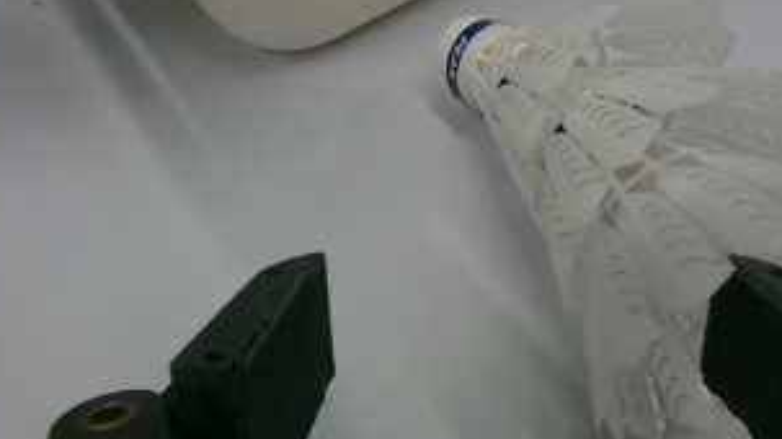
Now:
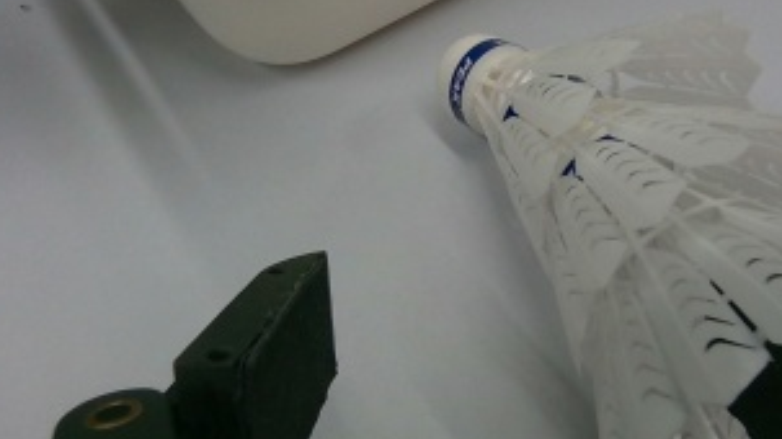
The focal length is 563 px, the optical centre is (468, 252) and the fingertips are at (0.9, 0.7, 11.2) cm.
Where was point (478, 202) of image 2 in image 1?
[475, 175]
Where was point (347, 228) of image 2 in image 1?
[349, 209]
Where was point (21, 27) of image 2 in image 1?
[34, 20]
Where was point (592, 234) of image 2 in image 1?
[578, 179]
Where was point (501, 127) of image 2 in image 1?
[495, 96]
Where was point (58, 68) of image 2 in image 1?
[68, 58]
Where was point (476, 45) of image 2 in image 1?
[470, 24]
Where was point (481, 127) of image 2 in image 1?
[476, 102]
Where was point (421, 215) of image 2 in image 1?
[421, 190]
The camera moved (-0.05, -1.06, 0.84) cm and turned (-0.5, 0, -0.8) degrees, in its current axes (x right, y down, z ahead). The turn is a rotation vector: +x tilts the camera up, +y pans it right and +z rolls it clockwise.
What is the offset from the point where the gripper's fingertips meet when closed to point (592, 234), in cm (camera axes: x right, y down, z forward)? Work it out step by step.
Same point in image 1: (578, 179)
Lens distortion: small
With the camera's turn undone = (578, 179) rotated by (0.5, 0, 0.8) degrees = (579, 176)
Shift in y = 176 - 234 = -58 px
Pixels from centre = 176 - 252 = -76 px
Depth = (focal length * move down - pixels from centre * move ahead) / shift = (563 * (-1.06) - (-76) * 0.84) / (-58) = (-596.78 - (-63.84)) / (-58) = -532.94 / (-58) = 9.2 cm
Right of the camera = (x - centre x) * depth / focal length = (592 - 468) * 9.2 / 563 = 2.0 cm
Down from the camera = (y - centre y) * depth / focal length = (234 - 252) * 9.2 / 563 = -0.3 cm
From the fingertips = (right, down, depth) - fingertips = (2.0, -0.3, 9.2) - (0.9, 0.7, 11.2) = (1.1, -1.0, -2.0) cm
Would closing now pinch that exact spot? maybe
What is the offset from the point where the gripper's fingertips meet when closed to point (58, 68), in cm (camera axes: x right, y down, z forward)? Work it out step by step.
Same point in image 1: (68, 58)
Lens distortion: small
With the camera's turn undone = (68, 58) rotated by (0.5, 0, 0.8) degrees = (70, 47)
Shift in y = 47 - 68 = -21 px
Pixels from centre = 47 - 252 = -205 px
Depth = (focal length * move down - pixels from centre * move ahead) / shift = (563 * (-1.06) - (-205) * 0.84) / (-21) = (-596.78 - (-172.2)) / (-21) = -424.58 / (-21) = 20.2 cm
Right of the camera: about -14.9 cm
Down from the camera: about -6.7 cm
From the fingertips = (right, down, depth) - fingertips = (-14.9, -6.7, 20.2) - (0.9, 0.7, 11.2) = (-15.8, -7.4, 9.0) cm
Would closing now pinch that exact spot? no
